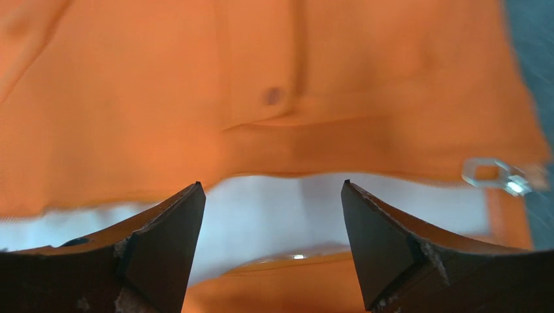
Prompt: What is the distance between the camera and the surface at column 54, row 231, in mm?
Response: 284 mm

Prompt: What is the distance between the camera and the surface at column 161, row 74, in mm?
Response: 260 mm

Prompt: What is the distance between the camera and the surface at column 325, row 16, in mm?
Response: 219 mm

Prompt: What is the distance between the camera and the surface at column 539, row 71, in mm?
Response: 181 mm

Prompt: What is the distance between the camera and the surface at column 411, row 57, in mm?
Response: 201 mm

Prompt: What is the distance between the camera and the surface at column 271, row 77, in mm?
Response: 228 mm

